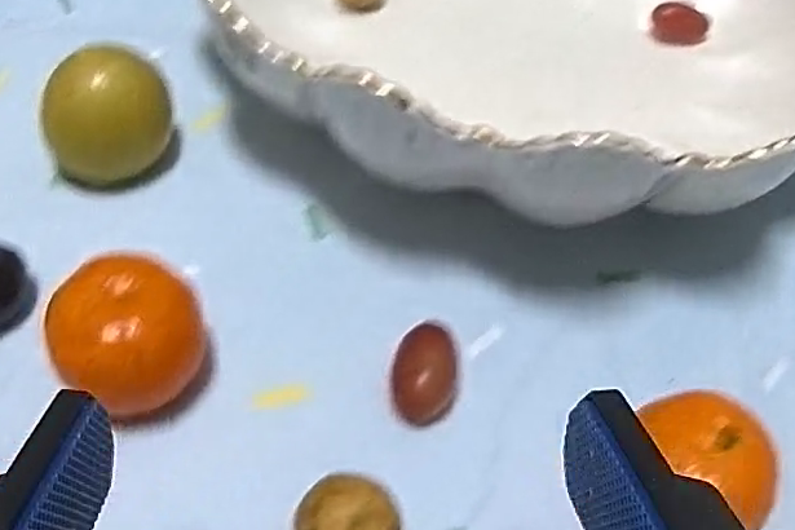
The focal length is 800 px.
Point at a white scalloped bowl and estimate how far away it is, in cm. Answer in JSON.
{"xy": [509, 71], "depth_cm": 32.1}
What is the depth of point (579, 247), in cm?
26.3
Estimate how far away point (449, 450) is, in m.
0.21
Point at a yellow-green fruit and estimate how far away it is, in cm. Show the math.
Location: (107, 124)
Endpoints: (106, 44), (106, 185)
Span in the image = 185 - 44 = 141 px
Physical span ~ 4.9 cm
Distance = focal length * physical span / span in the image = 800 * 4.9 / 141 = 27.8 cm
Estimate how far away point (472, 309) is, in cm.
24.5
